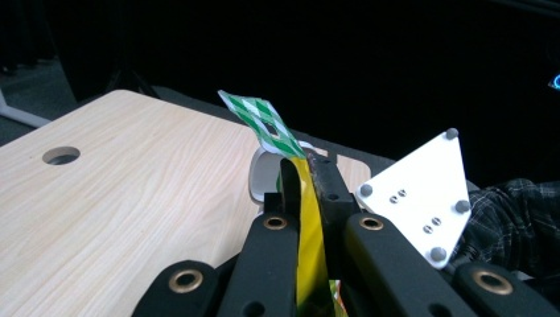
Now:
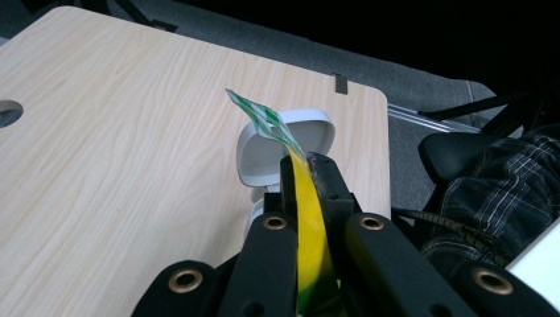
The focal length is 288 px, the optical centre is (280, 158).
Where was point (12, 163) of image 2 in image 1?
[65, 189]
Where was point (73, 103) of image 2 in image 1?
[118, 152]
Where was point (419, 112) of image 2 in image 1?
hidden
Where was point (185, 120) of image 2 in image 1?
[204, 171]
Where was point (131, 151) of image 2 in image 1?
[158, 189]
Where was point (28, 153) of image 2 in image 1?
[78, 184]
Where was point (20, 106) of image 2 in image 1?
[78, 151]
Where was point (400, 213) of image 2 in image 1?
hidden
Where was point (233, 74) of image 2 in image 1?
[244, 143]
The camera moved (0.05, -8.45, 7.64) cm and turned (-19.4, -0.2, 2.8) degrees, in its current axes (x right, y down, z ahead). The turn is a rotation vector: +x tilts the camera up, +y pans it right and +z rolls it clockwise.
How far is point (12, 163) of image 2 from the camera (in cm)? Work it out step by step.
In image 1: (65, 189)
Lens distortion: small
Corrected for the turn = (65, 189) rotated by (19.4, 0.2, -2.8) degrees = (63, 101)
Shift in y = 101 - 163 = -62 px
Pixels from centre = 101 - 158 = -57 px
Depth = (focal length × move down - pixels from centre × move ahead) / shift = (288 × (-8.45) - (-57) × 7.64) / (-62) = (-2433.6 - (-435.48)) / (-62) = -1998.12 / (-62) = 32.2 cm
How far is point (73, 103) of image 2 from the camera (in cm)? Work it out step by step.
In image 1: (118, 152)
Lens distortion: small
Corrected for the turn = (118, 152) rotated by (19.4, 0.2, -2.8) degrees = (107, 59)
Shift in y = 59 - 103 = -44 px
Pixels from centre = 59 - 158 = -99 px
Depth = (focal length × move down - pixels from centre × move ahead) / shift = (288 × (-8.45) - (-99) × 7.64) / (-44) = (-2433.6 - (-756.36)) / (-44) = -1677.24 / (-44) = 38.1 cm
